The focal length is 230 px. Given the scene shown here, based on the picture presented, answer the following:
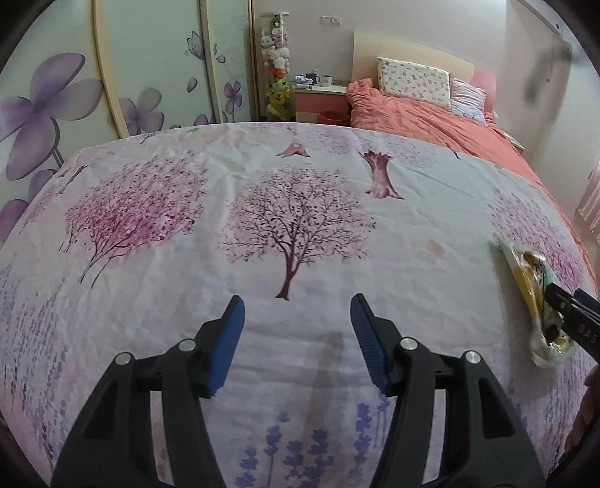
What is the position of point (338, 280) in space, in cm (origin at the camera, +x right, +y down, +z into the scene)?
(2.7, 2.4, 15.4)

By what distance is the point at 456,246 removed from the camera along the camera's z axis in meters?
0.174

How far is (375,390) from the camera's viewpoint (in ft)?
0.351

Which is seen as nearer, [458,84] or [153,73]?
[153,73]

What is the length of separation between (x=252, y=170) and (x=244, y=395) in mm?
212

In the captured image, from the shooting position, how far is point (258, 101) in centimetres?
189.1

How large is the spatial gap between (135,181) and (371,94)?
1.642 metres

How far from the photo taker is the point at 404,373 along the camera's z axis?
64 mm

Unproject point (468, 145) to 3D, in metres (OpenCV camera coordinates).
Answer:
(1.014, -0.597, 1.004)

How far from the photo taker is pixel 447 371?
0.063 meters

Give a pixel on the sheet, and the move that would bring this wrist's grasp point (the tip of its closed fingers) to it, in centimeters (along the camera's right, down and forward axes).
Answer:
[300,210], offset (0.2, -6.5, 6.8)

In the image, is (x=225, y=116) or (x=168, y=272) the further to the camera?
(x=225, y=116)

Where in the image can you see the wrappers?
[531, 296]

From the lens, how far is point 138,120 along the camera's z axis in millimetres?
674

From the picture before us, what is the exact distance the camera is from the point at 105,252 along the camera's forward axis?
0.545ft

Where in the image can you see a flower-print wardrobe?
(93, 93)

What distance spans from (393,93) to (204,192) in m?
1.870

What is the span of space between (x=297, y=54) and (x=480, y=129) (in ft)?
5.528

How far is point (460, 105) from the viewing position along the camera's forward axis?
137.2 centimetres

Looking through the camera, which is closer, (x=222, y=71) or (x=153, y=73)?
(x=153, y=73)
